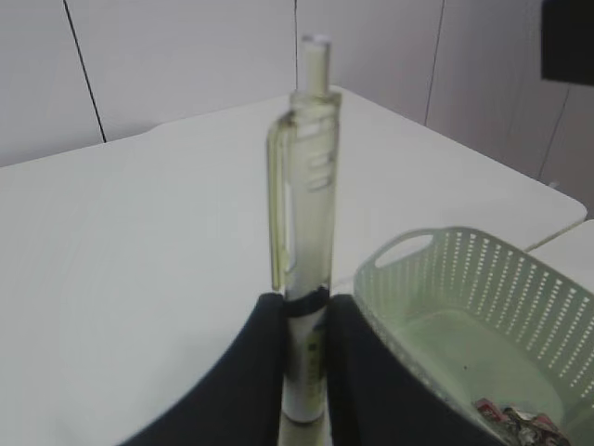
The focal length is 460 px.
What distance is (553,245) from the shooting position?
0.557m

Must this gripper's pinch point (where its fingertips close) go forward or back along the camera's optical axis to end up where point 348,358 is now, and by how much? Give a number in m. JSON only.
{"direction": "back", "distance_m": 0.033}

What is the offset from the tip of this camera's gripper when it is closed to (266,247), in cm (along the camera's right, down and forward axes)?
(-4.0, 1.7, 43.5)

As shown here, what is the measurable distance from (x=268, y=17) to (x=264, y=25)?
0.017 metres

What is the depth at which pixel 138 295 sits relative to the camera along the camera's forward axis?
1.608 ft

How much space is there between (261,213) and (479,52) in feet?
3.032

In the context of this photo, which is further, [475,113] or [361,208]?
[475,113]

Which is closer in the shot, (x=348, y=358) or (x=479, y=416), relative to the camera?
(x=348, y=358)

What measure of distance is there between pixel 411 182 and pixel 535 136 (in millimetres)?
1169

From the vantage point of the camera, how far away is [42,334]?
0.447 metres

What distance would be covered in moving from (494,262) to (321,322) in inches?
14.47

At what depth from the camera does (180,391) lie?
1.291 feet

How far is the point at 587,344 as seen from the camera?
1.206 ft

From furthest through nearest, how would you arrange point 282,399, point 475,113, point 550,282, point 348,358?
point 475,113, point 550,282, point 282,399, point 348,358

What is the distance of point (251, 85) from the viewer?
0.932 meters

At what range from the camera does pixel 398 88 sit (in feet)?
3.757

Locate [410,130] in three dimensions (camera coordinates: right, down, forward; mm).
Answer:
(206, -141, 834)

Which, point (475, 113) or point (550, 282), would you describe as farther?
point (475, 113)

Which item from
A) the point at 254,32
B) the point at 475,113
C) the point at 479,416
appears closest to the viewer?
the point at 479,416

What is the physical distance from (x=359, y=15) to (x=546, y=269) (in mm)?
751

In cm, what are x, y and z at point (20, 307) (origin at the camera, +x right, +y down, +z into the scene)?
(-28.7, 10.3, 47.7)

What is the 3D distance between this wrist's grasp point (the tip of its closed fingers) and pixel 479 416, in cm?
30.5

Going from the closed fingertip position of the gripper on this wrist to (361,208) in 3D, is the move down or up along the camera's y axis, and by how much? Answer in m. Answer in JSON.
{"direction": "up", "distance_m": 0.031}

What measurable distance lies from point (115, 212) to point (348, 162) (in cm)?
35.7

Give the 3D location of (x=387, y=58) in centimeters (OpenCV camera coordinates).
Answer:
(21.1, -35.2, 107.6)

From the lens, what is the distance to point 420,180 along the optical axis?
0.686 m

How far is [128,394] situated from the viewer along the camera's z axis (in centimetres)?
39.1
